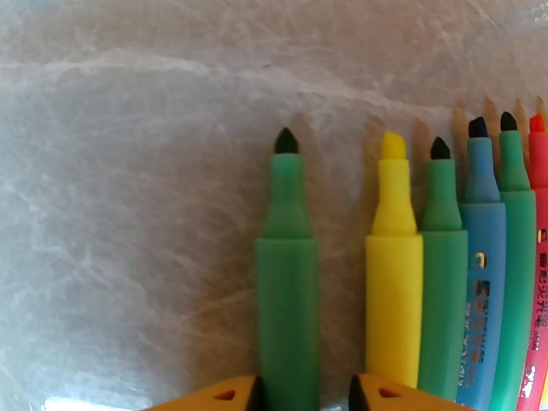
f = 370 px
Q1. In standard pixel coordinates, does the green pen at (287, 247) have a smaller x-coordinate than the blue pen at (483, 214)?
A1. yes

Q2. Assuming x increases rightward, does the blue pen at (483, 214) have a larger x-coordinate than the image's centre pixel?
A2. yes

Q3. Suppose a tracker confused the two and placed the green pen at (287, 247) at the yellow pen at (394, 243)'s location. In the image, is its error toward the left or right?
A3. right

